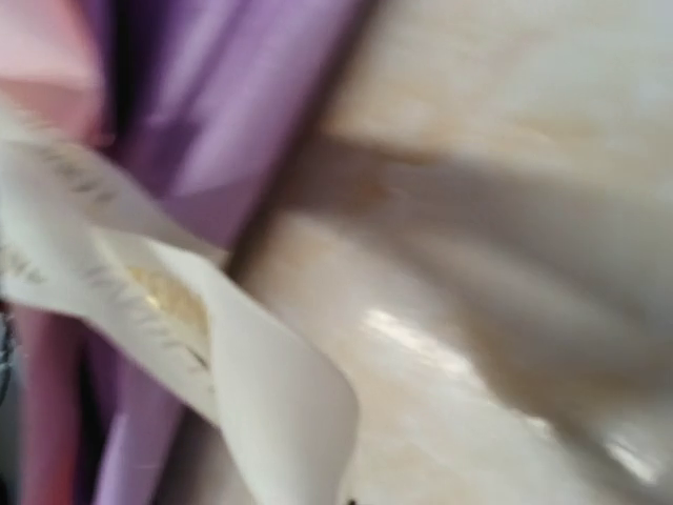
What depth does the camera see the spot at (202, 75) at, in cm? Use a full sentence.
The spot at (202, 75) appears at a camera distance of 19.9 cm.
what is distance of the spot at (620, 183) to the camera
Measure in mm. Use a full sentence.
In camera coordinates, the spot at (620, 183) has a depth of 100 mm.
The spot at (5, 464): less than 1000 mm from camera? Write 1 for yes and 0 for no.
1
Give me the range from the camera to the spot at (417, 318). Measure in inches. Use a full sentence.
In this image, the depth of the spot at (417, 318) is roughly 5.5 in.
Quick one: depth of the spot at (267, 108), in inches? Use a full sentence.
From the lens, the spot at (267, 108) is about 6.4 in away.
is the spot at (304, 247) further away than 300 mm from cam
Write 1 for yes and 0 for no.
0
